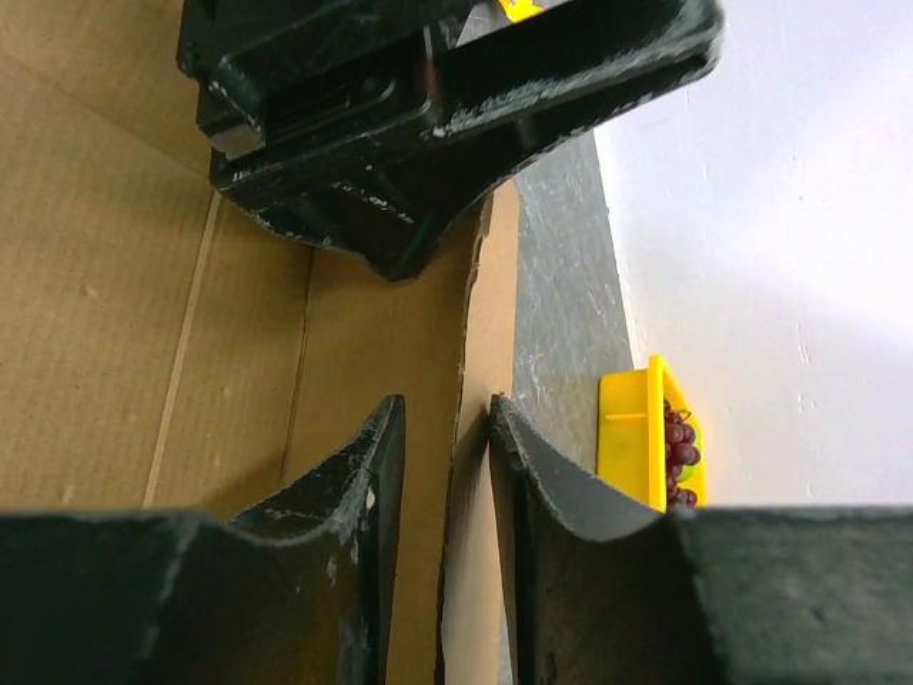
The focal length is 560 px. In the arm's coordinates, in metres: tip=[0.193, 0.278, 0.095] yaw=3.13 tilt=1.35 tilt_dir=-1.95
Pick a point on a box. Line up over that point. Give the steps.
Box: at (191, 356)
Where the gripper would land: (240, 431)
Offset right in the picture ≈ -0.021 m
Offset up in the picture ≈ 0.023 m
Picture right, in the arm's axes = (cos(yaw), sin(yaw)) = (cos(3.13), sin(3.13)) = (-1.000, 0.012)
Picture up, in the arm's axes = (-sin(yaw), cos(yaw)) = (-0.012, -1.000)
Move = offset right × picture right + offset up × picture up = -0.021 × (-1.000, 0.012) + 0.023 × (-0.012, -1.000) = (0.021, -0.023) m
Goal = tip + move = (0.193, 0.278) + (0.021, -0.023) = (0.214, 0.255) m
Distance to move = √(0.021² + (-0.023)²) = 0.031 m
Lined up before the move (within 0.02 m)? 0.031 ≥ 0.02, so no
